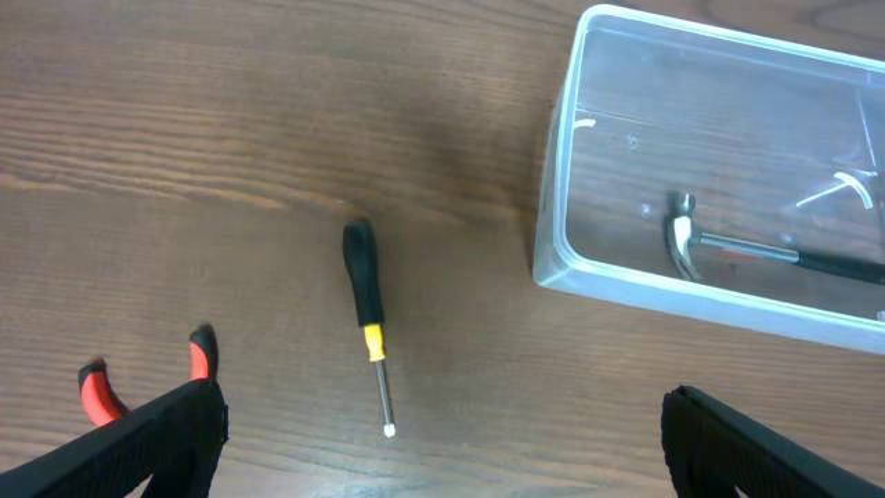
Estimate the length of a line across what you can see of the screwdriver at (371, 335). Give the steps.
Physical span ≈ 15.2 cm
Opposite edges: (355, 220), (386, 436)
Span in the image = √((386 - 355)² + (436 - 220)²) = 218 px
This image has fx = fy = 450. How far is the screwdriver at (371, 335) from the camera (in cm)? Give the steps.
Distance from the camera = focal length × physical span / span in the image = 450 × 15.2 / 218 = 31.4 cm
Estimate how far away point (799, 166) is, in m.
0.382
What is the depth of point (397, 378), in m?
0.311
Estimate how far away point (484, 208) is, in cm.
35.3
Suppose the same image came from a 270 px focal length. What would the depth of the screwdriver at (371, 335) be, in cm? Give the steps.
Distance from the camera = focal length × physical span / span in the image = 270 × 15.2 / 218 = 18.8 cm
